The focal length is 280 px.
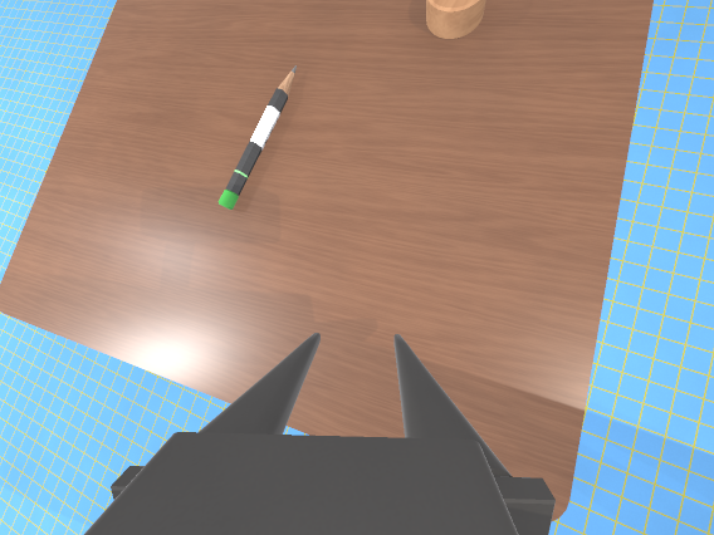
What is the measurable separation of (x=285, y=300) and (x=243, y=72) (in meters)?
0.19

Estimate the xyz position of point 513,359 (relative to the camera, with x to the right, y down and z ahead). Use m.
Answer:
(0.086, 0.051, 0.149)

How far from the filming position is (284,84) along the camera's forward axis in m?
0.21

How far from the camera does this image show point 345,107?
0.675ft

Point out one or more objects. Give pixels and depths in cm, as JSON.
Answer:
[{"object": "pencil", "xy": [257, 143], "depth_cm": 20.8}, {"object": "cylinder", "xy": [455, 3], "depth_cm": 17.6}]

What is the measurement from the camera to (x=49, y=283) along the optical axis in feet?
0.80

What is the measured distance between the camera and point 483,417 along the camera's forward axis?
0.15m

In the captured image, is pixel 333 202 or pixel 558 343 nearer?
pixel 558 343

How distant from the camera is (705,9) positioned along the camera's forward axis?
0.16m

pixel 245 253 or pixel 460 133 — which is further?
pixel 245 253

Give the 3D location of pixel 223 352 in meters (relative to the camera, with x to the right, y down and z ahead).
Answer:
(-0.089, 0.057, 0.193)

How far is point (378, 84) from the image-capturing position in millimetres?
202

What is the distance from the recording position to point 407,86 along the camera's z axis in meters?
0.20

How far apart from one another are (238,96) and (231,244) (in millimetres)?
122

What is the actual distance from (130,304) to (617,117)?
346 mm

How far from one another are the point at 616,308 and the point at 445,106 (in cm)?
15.6

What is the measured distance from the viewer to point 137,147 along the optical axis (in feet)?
0.81

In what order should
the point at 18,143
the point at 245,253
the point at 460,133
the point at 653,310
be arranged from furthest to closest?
the point at 18,143 > the point at 245,253 > the point at 460,133 > the point at 653,310
